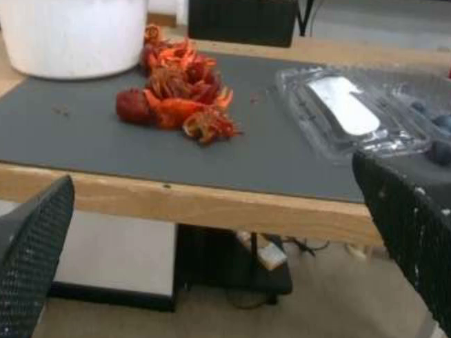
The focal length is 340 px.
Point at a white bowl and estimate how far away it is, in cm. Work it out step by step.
Position in the image: (72, 23)
Edge pixels: (1, 24), (145, 24)
Apparent size = 145 - 1 = 144 px
Real size ≈ 18.3 cm
Depth = focal length · real size / apparent size = 340 · 18.3 / 144 = 43.2 cm
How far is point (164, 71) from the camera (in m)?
0.380
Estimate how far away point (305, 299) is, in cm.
125.4
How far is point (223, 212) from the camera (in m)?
0.254
